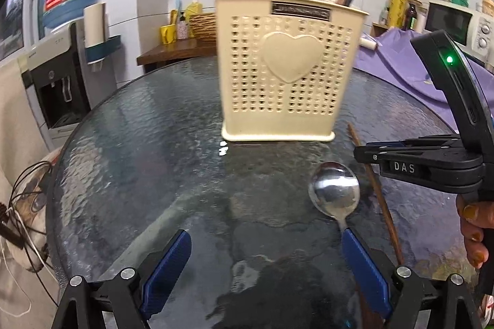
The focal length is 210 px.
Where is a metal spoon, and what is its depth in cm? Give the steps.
Pixel: (334, 191)
Endpoints: (314, 171), (355, 209)
Size in the image = sqrt((355 - 314)^2 + (209 - 171)^2) = 56 px
True size ≈ 4.7 cm
Distance = focal length * true size / size in the image = 210 * 4.7 / 56 = 17.6 cm
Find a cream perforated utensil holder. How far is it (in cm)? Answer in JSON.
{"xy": [288, 68], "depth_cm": 17.6}
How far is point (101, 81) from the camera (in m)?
0.618
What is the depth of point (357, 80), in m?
0.466
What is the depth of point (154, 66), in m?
0.748
